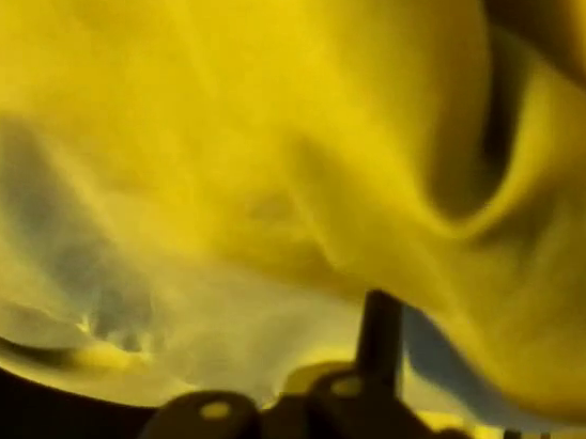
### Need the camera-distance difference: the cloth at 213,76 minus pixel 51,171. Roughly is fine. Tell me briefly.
Roughly -0.06 metres.

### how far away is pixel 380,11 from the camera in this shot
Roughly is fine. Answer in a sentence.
I'd estimate 0.10 metres.

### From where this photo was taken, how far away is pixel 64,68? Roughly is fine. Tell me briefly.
0.16 metres.

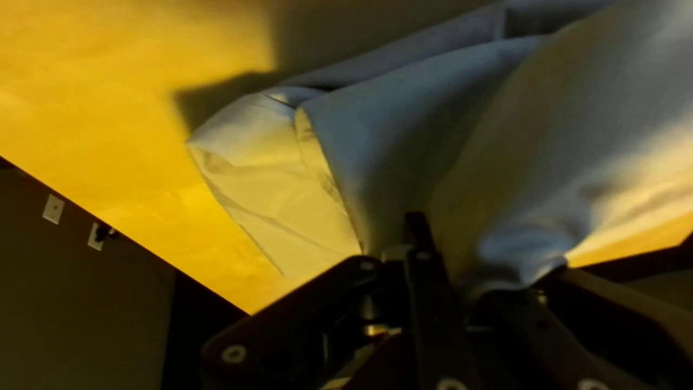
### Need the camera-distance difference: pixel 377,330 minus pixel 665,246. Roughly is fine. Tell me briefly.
Roughly -0.37 metres.

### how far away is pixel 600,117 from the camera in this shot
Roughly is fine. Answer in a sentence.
I'd estimate 0.11 metres.

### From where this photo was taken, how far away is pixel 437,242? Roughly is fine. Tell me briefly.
0.14 metres.

